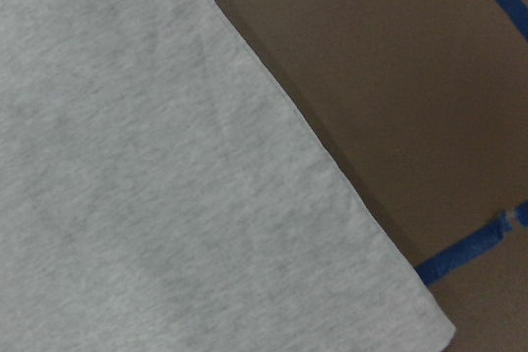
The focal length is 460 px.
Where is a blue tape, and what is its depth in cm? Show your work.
Position in the image: (490, 237)
Edge pixels: (421, 277), (509, 223)
Span in pixels = √((509 - 421)² + (277 - 223)²) = 103 px
Actual span ≈ 4.9 cm
Distance from the camera = focal length × actual span / span in pixels = 460 × 4.9 / 103 = 21.9 cm
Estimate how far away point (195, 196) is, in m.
0.24
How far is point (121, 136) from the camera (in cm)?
24.6
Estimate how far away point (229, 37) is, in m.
0.24
